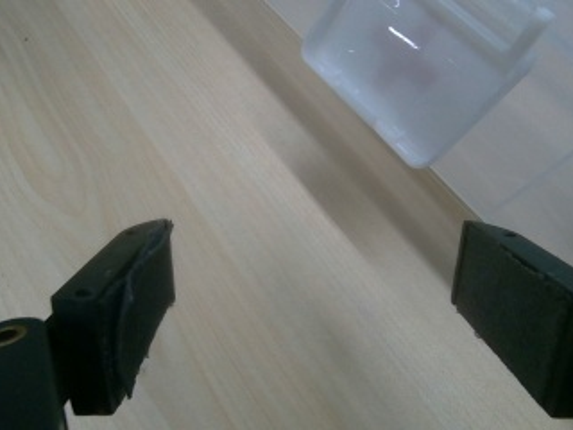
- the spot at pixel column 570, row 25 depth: 23cm
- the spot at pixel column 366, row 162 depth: 19cm
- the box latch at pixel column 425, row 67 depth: 13cm
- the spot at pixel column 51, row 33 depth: 22cm
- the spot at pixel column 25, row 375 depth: 5cm
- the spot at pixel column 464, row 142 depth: 20cm
